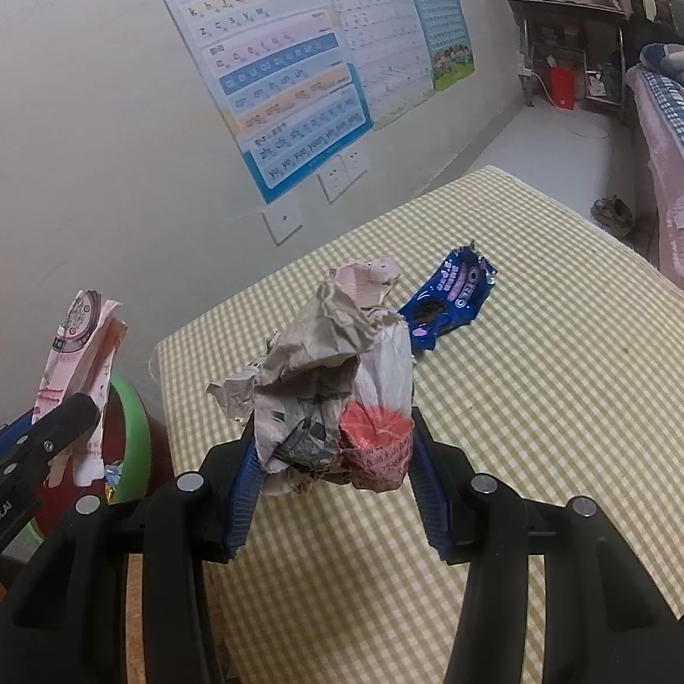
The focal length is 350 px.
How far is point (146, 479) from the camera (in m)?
0.300
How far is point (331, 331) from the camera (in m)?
0.095
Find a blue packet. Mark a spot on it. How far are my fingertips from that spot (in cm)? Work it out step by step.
Where the fingertips would meet: at (335, 428), depth ≈ 12.9 cm
Blue packet: at (449, 302), depth ≈ 31.0 cm
Ahead = object depth − fingertip depth = 31.0 − 12.9 = 18.1 cm
Right of the fingertips ≈ 10.5 cm
Down from the fingertips ≈ -6.3 cm
Straight-line distance = √(ahead² + right² + down²) = √(18.1² + 10.5² + (-6.3)²) = 21.9 cm
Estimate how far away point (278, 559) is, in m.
0.225
